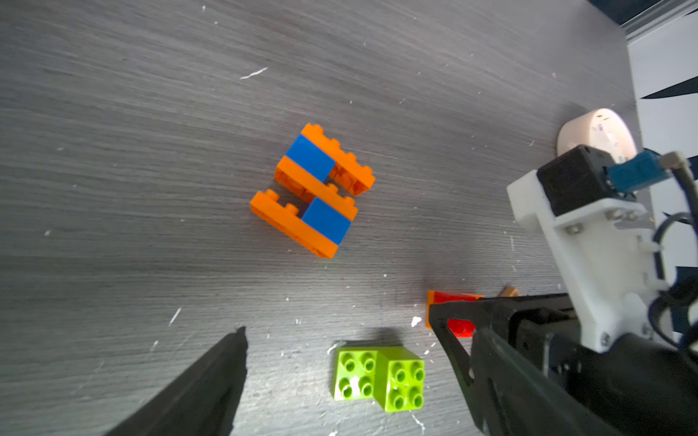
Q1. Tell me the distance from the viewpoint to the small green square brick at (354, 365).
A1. 18.3 cm

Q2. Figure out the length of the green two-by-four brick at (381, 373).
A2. 6.6 cm

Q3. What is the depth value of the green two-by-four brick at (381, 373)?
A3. 18.3 cm

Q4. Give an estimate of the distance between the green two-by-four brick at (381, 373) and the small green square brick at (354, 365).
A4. 2.1 cm

